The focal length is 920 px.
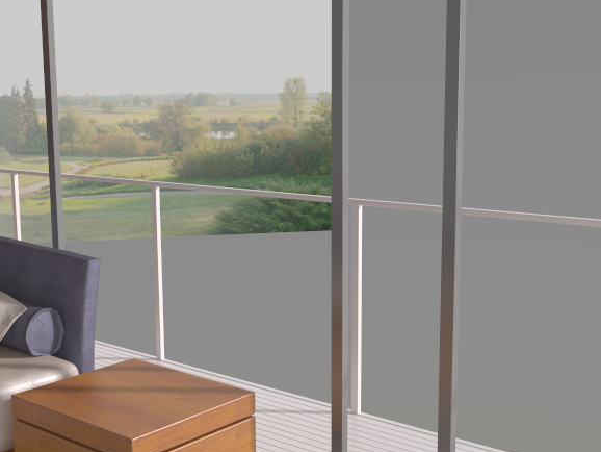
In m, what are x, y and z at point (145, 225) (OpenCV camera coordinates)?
(-4.04, -0.01, 23.75)

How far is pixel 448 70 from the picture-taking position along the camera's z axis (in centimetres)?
299

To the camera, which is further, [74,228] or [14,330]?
[74,228]

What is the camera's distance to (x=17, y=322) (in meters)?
3.53

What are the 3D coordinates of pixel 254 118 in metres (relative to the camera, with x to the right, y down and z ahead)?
(-1.21, -2.79, 23.95)

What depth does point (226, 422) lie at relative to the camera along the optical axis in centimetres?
305

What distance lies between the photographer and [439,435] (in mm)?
3180

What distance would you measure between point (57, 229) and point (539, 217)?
222 centimetres

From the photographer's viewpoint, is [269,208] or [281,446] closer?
[281,446]

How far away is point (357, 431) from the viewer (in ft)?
13.5

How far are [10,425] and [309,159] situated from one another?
70.1 feet

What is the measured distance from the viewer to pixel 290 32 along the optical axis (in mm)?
23817

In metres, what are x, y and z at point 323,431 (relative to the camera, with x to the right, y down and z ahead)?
(0.10, 0.91, 4.11)

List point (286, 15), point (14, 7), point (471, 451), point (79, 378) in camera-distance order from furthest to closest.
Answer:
point (286, 15)
point (14, 7)
point (471, 451)
point (79, 378)

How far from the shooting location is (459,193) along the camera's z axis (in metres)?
3.04

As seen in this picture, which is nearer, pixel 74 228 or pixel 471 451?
pixel 471 451

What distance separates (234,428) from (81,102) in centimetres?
2091

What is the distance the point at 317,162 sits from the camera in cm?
2447

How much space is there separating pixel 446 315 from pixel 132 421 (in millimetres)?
1087

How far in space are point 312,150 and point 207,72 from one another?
3425 millimetres

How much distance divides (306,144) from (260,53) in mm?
2630

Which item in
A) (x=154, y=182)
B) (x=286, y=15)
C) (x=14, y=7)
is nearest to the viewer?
(x=154, y=182)

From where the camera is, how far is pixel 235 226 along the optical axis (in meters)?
24.3
